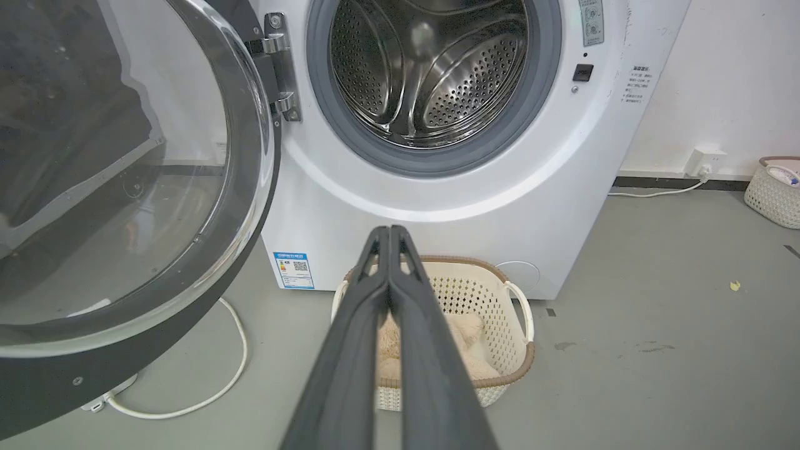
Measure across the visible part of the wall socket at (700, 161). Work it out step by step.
Physical span ~ 11.6 cm
Opposite edges: (687, 161), (724, 161)
Apparent span = 724 - 687 = 37 px
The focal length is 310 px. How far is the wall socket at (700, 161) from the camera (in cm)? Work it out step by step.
Depth = focal length * physical span / apparent span = 310 * 11.6 / 37 = 97.2 cm
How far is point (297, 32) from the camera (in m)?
0.40
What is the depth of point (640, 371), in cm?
55.9
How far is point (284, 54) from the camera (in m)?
0.41
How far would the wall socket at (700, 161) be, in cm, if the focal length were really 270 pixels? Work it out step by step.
Depth = focal length * physical span / apparent span = 270 * 11.6 / 37 = 84.6 cm
